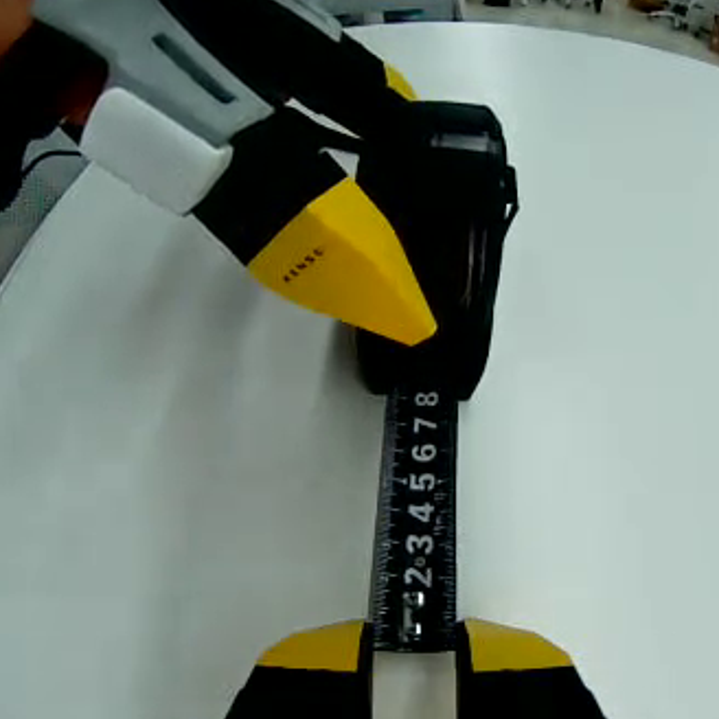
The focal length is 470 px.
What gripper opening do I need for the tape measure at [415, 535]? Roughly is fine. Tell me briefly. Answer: Roughly 0.02m.
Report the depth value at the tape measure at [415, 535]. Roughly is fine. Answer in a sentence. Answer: The camera is 0.13m from the tape measure at [415, 535].
